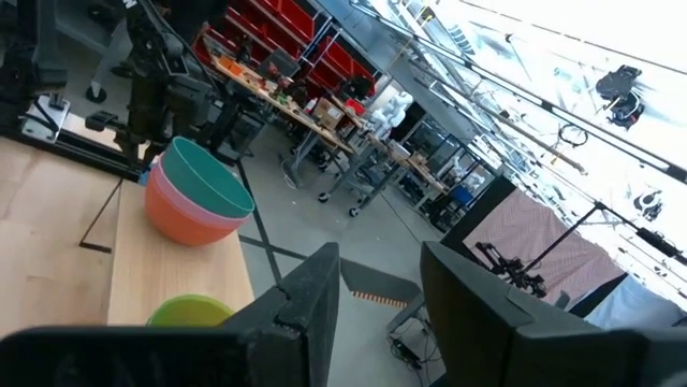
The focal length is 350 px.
State whether the pink bowl located at (208, 218) appears to the left or right of the gripper in the photo.
Left
On which side of the teal plastic bowl located at (196, 183) do the gripper's jaws appear in the photo, left or right?
Right
Judging by the picture, is the red bowl located at (177, 226) right of the gripper or left of it?
Left
would the gripper's fingertips end up beyond the teal plastic bowl located at (196, 183) after going 0.6 metres forward?
Yes
